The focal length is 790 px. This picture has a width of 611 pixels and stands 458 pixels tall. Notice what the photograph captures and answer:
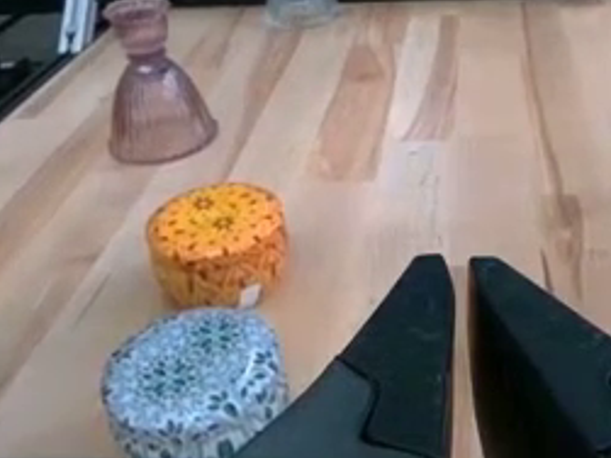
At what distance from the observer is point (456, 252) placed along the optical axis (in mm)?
384

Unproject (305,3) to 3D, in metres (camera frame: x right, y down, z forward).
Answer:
(0.001, -0.201, 0.695)

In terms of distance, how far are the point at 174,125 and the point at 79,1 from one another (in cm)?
27.2

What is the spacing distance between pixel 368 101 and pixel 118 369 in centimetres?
31.3

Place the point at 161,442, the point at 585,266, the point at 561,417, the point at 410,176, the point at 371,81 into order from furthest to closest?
the point at 371,81 → the point at 410,176 → the point at 585,266 → the point at 161,442 → the point at 561,417

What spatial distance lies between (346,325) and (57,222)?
0.193 metres

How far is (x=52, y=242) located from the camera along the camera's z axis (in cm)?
44.1

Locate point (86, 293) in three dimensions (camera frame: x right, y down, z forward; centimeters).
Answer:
(-10.4, 3.0, 39.8)

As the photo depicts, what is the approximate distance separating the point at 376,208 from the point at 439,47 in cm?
23.9

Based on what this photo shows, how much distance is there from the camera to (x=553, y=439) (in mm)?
71

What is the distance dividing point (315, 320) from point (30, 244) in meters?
0.175

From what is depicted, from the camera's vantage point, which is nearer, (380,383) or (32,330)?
(380,383)

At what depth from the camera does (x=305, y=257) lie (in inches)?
15.73

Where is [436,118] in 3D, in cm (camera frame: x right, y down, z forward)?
(8.7, -7.3, 51.0)

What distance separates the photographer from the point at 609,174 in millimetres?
426

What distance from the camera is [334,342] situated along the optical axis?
343mm

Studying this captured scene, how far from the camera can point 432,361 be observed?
2.95 inches

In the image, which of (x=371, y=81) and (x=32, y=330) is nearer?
(x=32, y=330)

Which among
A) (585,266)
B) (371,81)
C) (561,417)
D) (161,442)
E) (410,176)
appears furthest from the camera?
(371,81)

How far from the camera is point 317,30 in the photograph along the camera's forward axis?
678 millimetres

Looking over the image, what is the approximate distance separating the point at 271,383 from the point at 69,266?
179 mm

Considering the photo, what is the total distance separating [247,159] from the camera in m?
0.492

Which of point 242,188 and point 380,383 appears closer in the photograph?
point 380,383
